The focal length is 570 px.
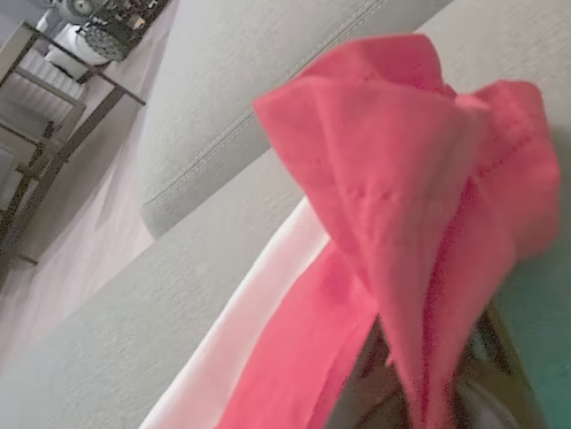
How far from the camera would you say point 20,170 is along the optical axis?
304.5 cm

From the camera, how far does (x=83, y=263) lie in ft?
6.33

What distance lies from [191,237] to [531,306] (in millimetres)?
260

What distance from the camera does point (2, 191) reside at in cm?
287.7

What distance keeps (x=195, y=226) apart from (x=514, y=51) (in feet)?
0.75

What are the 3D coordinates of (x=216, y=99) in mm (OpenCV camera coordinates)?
(-60, -106, 566)

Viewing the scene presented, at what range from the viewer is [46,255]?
2336 mm

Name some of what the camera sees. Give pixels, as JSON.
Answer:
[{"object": "red cloth", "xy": [407, 202]}]

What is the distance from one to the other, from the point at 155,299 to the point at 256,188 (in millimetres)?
88

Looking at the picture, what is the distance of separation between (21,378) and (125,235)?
1.31 metres

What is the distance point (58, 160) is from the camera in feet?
8.96

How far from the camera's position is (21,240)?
2.78 metres

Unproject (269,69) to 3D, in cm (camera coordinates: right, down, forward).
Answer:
(-1.1, -12.6, 52.3)

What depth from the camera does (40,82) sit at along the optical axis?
11.102ft

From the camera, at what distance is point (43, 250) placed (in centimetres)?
240.2
